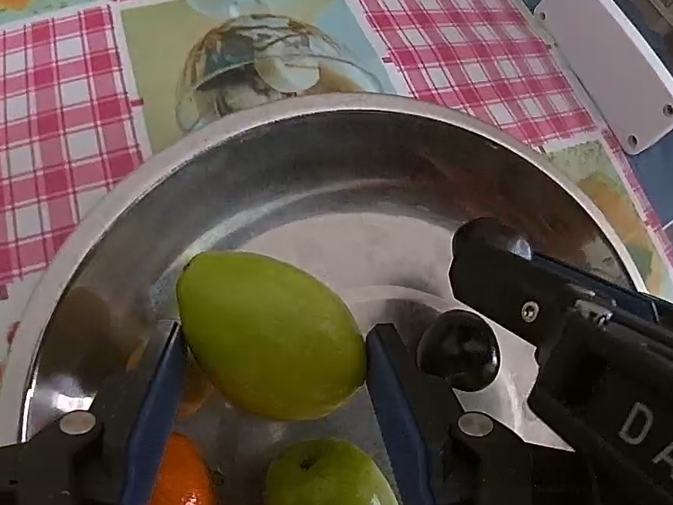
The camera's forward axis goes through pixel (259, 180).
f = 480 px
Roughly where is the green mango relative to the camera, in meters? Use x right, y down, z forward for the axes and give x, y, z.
(0.000, 0.028, 0.102)

